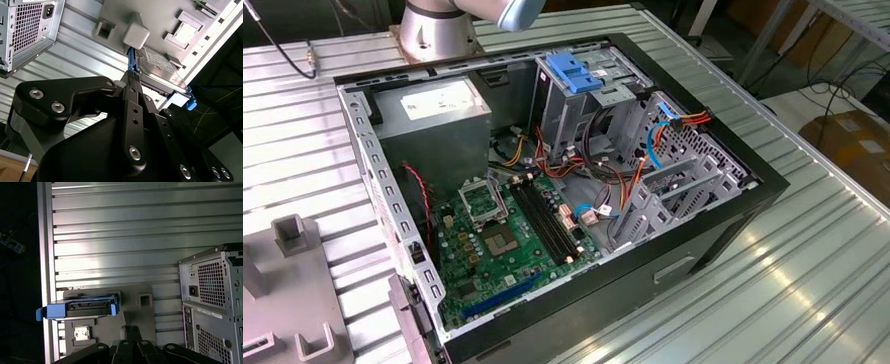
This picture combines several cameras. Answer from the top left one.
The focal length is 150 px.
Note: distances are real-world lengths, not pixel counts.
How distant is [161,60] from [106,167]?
0.876ft

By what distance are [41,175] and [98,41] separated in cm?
33.3

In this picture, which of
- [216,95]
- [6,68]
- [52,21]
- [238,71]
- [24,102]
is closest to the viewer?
[24,102]

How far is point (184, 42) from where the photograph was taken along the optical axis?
0.319m

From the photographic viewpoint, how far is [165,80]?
0.756 ft

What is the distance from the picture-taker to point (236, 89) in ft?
4.373

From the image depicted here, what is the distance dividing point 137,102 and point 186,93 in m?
0.152

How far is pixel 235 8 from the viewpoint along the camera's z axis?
298 mm

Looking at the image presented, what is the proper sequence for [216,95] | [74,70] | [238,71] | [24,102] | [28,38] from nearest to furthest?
[24,102], [28,38], [74,70], [238,71], [216,95]

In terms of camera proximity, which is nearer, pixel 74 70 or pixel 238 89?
pixel 74 70

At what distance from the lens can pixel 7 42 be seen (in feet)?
0.597

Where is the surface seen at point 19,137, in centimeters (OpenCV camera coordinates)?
(-5.4, 2.5, 7.9)

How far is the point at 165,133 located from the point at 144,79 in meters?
0.141

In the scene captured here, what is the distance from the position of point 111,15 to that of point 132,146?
30.5cm

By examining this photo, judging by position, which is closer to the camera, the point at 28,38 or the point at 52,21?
the point at 28,38

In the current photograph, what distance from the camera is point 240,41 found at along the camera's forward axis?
1.064 m

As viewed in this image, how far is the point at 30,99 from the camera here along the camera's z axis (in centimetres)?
6.8

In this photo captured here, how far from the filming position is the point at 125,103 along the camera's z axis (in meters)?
0.098

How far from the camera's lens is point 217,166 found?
0.085 m

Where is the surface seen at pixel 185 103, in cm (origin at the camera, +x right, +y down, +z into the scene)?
(10.4, 2.1, 24.0)

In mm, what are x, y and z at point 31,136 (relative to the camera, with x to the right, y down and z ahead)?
(-41, 21, 68)

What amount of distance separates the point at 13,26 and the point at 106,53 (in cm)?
20.9

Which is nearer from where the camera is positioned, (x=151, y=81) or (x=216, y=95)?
(x=151, y=81)
